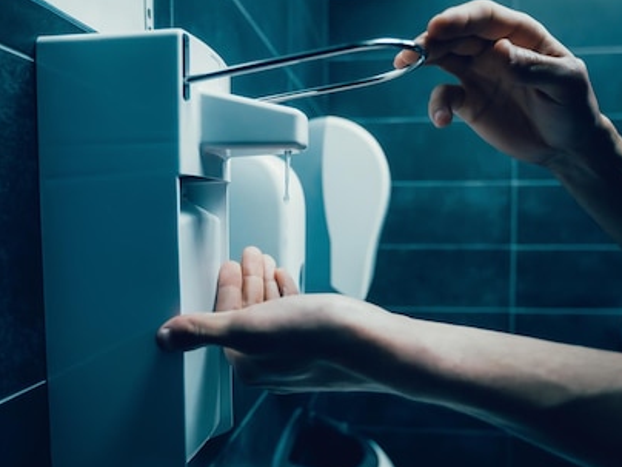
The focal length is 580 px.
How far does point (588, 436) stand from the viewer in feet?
1.63

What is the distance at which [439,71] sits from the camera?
6.60 ft

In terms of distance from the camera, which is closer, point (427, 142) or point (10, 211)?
point (10, 211)

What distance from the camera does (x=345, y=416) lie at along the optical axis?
2.10 meters

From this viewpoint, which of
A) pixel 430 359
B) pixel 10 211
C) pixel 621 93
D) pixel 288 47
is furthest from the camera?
pixel 621 93

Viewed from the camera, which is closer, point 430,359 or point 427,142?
point 430,359

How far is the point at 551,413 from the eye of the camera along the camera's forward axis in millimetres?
505

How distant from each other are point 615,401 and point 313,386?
0.27m

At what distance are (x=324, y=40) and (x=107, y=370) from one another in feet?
5.81

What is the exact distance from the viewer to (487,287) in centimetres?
202

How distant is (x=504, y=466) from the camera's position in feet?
6.69

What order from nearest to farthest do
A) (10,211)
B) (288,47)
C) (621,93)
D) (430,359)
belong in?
(10,211) < (430,359) < (288,47) < (621,93)

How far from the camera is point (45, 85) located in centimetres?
44

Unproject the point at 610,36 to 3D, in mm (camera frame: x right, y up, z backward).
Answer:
(1010, 664, -1921)

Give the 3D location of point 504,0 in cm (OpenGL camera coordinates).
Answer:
(67, 80, -198)

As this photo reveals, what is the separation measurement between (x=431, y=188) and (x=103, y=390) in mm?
1715

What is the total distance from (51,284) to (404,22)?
6.00 feet

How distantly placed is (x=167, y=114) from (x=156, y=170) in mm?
41

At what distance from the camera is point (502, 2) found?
1.99 m

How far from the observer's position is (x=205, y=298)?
50 cm

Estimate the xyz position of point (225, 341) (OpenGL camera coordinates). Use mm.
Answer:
(-66, -84, -450)

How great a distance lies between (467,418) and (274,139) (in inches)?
71.9

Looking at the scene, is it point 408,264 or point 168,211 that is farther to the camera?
point 408,264
